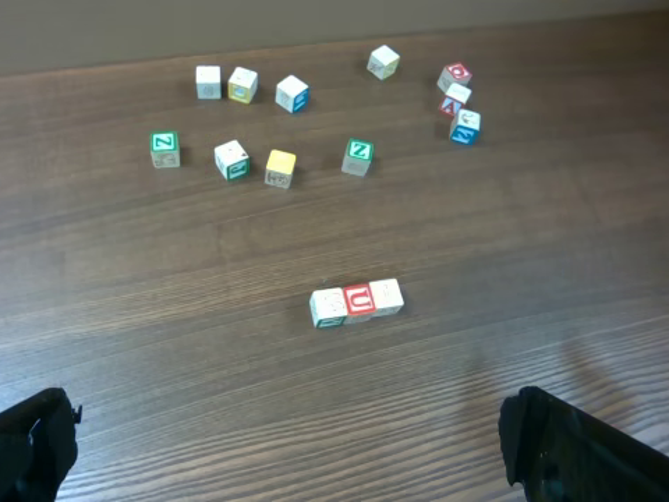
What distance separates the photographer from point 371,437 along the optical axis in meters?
0.429

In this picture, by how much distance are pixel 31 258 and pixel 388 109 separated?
0.479 m

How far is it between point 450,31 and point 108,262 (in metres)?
0.624

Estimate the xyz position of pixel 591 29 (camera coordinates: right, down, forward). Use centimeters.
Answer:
(43.2, -37.4, 79.9)

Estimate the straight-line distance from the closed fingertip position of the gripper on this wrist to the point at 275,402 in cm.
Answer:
35.4

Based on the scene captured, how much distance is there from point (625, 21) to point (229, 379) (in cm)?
89.2

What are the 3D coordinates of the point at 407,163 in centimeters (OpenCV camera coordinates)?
(9.3, -11.2, 59.4)

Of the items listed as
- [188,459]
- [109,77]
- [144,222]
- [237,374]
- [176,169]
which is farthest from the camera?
[109,77]

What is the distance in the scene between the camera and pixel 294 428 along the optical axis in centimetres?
41.9

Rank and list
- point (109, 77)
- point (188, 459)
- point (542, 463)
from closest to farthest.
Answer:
point (542, 463), point (188, 459), point (109, 77)

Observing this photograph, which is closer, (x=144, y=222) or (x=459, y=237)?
(x=144, y=222)

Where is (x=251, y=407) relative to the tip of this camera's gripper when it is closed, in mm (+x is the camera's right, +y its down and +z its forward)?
(-69, 114, 326)

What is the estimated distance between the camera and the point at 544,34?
772 millimetres

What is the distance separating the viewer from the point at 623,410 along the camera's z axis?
1.600ft

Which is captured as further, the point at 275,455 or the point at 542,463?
the point at 275,455

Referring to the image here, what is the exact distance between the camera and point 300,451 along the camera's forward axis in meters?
0.412

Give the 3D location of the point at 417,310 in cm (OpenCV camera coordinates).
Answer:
(8.8, 6.4, 49.9)

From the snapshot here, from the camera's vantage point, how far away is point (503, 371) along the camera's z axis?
0.483m

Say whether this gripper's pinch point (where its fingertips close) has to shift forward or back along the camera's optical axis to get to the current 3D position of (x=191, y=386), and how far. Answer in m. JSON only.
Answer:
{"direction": "forward", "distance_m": 0.324}

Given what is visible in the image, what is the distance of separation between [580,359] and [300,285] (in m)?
0.311

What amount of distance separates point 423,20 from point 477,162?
26.8 cm

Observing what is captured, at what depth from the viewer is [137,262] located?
0.465 m

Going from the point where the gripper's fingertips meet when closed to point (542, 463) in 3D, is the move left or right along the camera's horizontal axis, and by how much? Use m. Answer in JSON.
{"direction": "right", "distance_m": 0.049}

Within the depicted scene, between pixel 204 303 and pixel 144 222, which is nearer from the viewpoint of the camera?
pixel 204 303

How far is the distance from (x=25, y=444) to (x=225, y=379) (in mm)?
369

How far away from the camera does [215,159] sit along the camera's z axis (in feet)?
1.735

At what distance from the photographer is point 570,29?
2.593 feet
